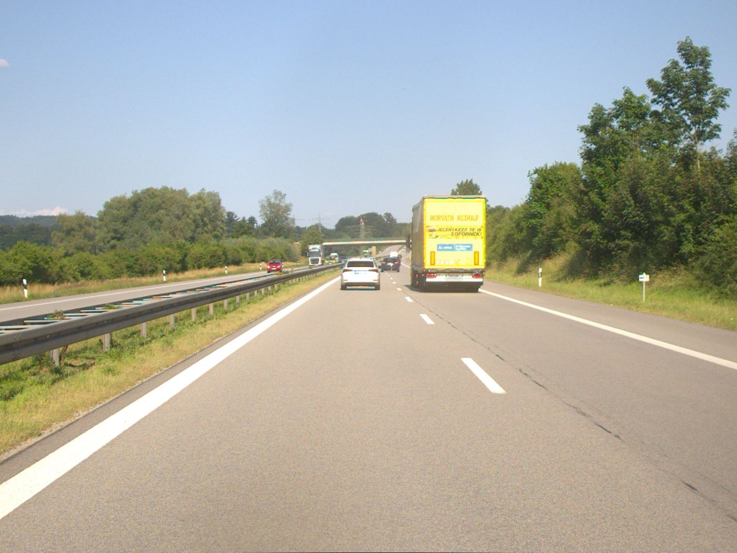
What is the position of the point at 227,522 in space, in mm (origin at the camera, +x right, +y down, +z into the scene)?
(-810, 1402, 9068)

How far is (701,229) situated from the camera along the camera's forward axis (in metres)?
57.4

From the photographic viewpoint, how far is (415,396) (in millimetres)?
17286

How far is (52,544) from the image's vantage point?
27.3 ft

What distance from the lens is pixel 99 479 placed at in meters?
10.9

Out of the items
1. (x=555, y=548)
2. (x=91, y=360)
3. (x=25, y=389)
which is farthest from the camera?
(x=91, y=360)

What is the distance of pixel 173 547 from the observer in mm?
8301

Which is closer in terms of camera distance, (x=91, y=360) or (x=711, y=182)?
(x=91, y=360)

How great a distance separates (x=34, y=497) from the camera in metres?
9.90

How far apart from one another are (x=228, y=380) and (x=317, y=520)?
9.92 m

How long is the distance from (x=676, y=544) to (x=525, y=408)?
24.5 feet

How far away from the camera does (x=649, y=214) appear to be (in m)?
70.2

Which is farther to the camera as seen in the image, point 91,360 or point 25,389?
point 91,360

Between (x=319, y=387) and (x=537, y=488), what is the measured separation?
8099mm

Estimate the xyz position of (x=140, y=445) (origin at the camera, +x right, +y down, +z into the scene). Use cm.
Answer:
(-184, 135, 1274)

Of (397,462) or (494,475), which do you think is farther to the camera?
(397,462)

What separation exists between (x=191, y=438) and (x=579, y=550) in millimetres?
5573

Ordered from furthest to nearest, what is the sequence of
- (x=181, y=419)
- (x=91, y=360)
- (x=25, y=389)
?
1. (x=91, y=360)
2. (x=25, y=389)
3. (x=181, y=419)

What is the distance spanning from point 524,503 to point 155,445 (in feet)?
12.9

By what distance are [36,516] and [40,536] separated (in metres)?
0.69

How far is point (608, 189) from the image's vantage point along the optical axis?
77913mm

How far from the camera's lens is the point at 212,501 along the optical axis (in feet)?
32.3

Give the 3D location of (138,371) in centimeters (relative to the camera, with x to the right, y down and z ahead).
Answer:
(-291, 119, 1999)
